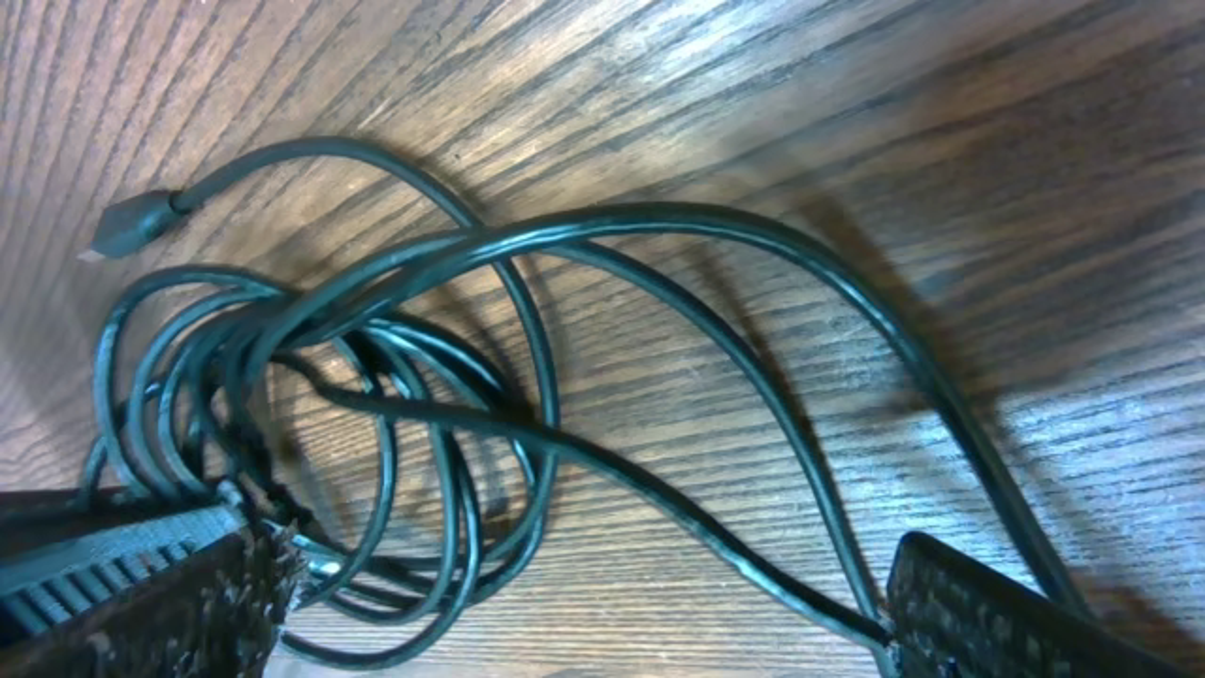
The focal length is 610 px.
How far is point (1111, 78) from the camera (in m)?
0.08
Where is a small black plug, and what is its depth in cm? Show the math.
Pixel: (140, 217)
Edge pixels: (117, 204), (139, 248)
Apparent span = sqrt((139 - 117)^2 + (248 - 204)^2) = 49 px
Physical span ≈ 1.5 cm
Depth = focal length * physical span / apparent span = 610 * 1.5 / 49 = 18.7 cm
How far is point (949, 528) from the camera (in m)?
0.12
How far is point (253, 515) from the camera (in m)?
0.19
